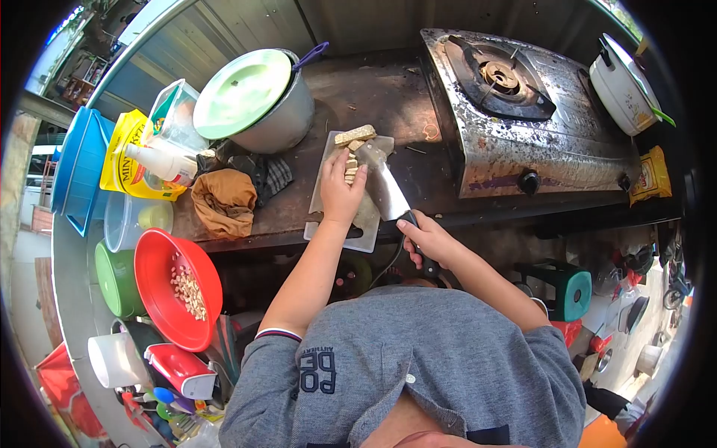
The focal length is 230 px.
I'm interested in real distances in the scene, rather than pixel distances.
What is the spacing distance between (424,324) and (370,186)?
0.283 m

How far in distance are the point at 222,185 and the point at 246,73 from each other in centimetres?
25.4

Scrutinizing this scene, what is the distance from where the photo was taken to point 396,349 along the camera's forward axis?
19.2cm

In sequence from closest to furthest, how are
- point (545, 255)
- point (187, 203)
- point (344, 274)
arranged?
point (187, 203) → point (344, 274) → point (545, 255)

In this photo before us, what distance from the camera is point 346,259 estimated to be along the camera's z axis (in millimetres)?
1028

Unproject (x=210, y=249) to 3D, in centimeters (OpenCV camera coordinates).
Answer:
(-36.2, 5.3, 51.7)

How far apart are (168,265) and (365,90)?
0.742m

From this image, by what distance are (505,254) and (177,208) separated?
1.623 metres

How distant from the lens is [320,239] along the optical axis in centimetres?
37.1

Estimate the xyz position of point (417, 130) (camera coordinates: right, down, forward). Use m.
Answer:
(0.144, -0.206, 0.438)

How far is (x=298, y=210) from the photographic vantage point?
0.464 metres

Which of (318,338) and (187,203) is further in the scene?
(187,203)

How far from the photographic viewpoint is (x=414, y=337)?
22.3 cm

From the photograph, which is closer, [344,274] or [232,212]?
[232,212]

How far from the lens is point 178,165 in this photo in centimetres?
42.3

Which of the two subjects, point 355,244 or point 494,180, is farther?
point 355,244

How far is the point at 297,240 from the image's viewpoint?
0.469 meters

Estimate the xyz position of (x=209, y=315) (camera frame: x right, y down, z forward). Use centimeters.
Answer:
(-29.7, 18.4, 39.7)

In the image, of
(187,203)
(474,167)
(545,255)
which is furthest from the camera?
(545,255)

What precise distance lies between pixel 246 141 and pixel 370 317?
1.361ft

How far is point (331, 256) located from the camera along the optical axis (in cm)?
37.0

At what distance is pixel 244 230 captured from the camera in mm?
457

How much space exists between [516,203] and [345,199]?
0.352m
